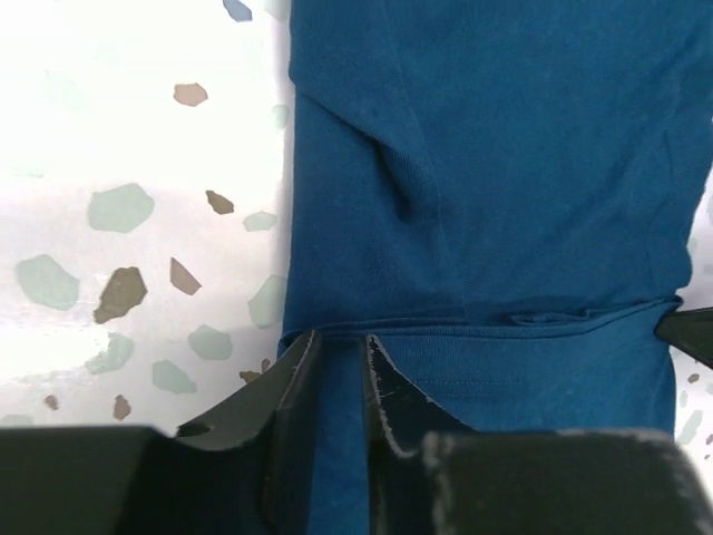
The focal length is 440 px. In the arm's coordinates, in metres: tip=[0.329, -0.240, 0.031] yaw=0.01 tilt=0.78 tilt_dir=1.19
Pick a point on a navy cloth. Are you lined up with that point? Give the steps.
Navy cloth: at (504, 156)
Where the gripper would land if it went straight down: (330, 334)
Error right in the picture ≈ 0.078 m
Error up in the picture ≈ 0.068 m
Picture right, in the arm's axes = (cos(yaw), sin(yaw)) = (cos(0.01), sin(0.01)) = (1.000, 0.010)
Picture up, in the arm's axes = (-sin(yaw), cos(yaw)) = (-0.010, 1.000)
Move = error right * picture right + error up * picture up = 0.078 * (1.000, 0.010) + 0.068 * (-0.010, 1.000) = (0.077, 0.069) m
Target = tip + move = (0.329, -0.240) + (0.077, 0.069) = (0.406, -0.171) m
Length of the move = sqrt(0.077^2 + 0.069^2) = 0.103 m
Lined up (within 0.02 m)? 0.103 >= 0.02, so no
